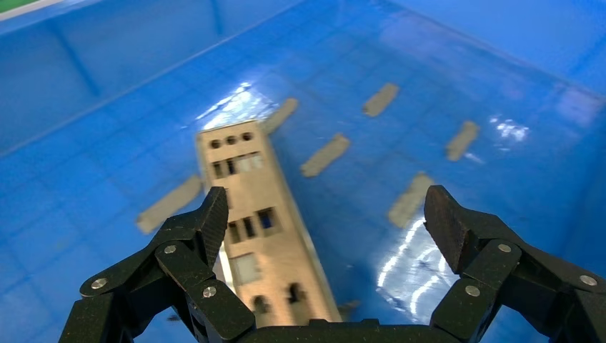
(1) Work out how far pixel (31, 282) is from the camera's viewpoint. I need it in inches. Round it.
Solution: It's 7 in away.
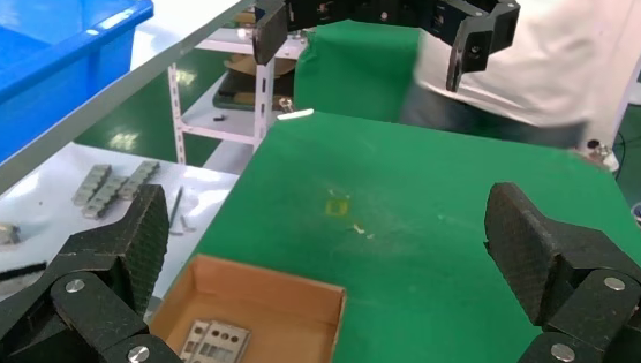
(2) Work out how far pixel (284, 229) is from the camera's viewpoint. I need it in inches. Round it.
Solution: It's 28 in away.
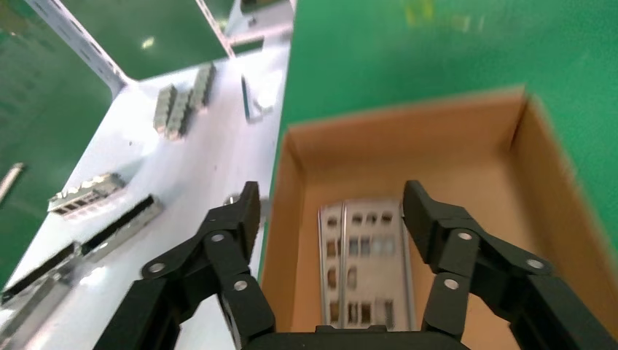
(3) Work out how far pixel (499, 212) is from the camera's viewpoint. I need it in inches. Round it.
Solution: It's 9 in away.
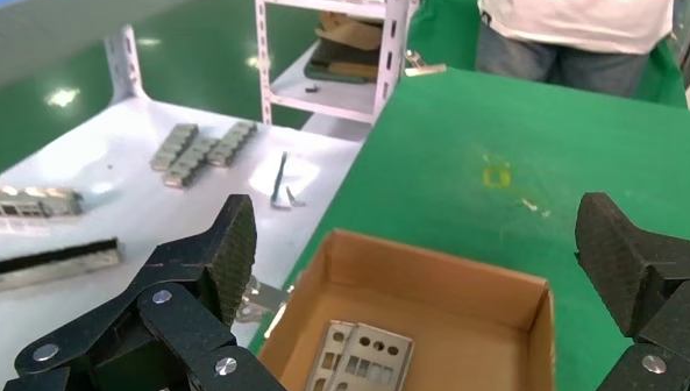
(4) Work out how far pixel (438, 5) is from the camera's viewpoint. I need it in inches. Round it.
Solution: It's 48 in away.
